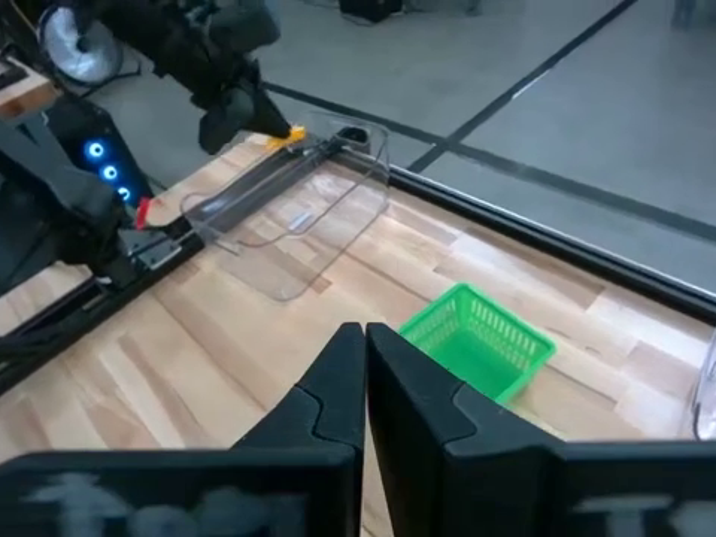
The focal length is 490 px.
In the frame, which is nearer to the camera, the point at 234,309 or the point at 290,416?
the point at 290,416

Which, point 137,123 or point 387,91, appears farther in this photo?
point 137,123

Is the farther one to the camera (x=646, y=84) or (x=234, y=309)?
(x=646, y=84)

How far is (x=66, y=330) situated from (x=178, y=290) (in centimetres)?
14.5

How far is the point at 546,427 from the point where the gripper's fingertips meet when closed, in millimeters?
391

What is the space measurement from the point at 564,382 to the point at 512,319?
80mm

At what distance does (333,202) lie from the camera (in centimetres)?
71.5

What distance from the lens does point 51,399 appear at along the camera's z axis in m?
0.55

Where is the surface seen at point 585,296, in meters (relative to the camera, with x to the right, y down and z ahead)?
(0.242, 0.029, 0.533)

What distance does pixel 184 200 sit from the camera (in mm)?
776

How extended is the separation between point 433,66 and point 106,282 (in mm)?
2672

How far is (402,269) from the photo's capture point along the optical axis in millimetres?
603

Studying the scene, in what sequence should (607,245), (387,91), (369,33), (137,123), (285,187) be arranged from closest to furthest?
(285,187), (607,245), (387,91), (137,123), (369,33)

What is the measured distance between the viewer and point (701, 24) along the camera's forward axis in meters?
2.66

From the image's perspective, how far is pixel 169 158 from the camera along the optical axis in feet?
8.58

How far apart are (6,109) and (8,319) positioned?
0.94 m

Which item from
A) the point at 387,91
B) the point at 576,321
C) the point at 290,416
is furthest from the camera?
the point at 387,91

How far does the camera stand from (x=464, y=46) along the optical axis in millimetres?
2988

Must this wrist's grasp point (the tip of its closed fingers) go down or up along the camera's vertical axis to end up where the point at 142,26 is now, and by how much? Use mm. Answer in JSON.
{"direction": "up", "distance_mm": 219}

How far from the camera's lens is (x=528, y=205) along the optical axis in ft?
6.32

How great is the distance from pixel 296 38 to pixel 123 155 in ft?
6.68

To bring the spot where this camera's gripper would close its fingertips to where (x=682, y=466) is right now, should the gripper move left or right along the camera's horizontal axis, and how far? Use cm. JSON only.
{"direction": "right", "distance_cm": 2.1}

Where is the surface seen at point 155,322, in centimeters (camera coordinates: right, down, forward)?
(-25.9, 7.0, 60.5)

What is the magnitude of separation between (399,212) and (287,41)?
3.37 metres

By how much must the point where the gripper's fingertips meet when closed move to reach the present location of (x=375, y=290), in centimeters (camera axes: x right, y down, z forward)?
(1.6, 0.8, 47.7)

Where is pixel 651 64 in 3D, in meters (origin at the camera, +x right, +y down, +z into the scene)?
(1.451, -1.011, 2.483)

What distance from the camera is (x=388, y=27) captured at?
340.6cm
